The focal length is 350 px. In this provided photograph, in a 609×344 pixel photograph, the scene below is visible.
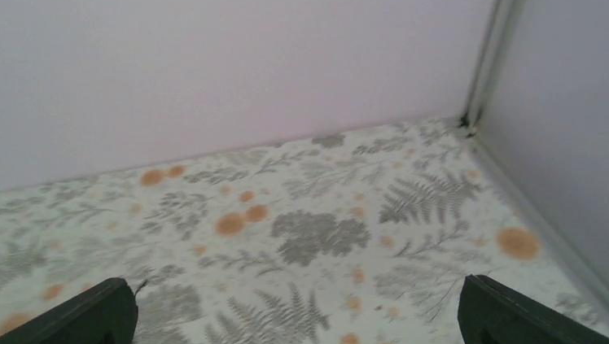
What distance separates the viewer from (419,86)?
22.96 inches

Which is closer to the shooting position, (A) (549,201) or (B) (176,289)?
(B) (176,289)

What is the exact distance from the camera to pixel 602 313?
364 millimetres

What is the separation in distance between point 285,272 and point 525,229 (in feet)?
0.994

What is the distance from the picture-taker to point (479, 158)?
0.557 metres

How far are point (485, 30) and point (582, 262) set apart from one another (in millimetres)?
345

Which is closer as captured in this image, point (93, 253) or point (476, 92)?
point (93, 253)

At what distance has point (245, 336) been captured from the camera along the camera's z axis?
0.370 meters

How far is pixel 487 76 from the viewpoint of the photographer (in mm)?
572

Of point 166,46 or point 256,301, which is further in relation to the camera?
point 166,46

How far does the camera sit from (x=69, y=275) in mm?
440

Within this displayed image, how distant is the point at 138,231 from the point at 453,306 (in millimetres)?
414

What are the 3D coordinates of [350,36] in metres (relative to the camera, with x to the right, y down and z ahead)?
(0.065, -0.194, 0.500)

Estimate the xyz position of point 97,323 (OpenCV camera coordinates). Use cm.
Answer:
(-4.8, 3.5, 7.9)

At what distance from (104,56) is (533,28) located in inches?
22.35

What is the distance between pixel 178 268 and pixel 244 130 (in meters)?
0.246

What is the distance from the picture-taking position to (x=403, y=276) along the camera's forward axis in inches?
16.04

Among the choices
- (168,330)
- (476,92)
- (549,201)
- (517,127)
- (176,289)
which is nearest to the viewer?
(168,330)

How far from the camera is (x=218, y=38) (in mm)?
465

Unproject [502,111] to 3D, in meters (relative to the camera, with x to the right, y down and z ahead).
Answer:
(0.312, -0.096, 0.559)

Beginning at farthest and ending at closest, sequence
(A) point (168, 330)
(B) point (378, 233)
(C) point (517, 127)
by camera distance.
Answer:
(C) point (517, 127) → (B) point (378, 233) → (A) point (168, 330)

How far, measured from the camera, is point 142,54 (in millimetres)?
459

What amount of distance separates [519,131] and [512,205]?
0.120 m
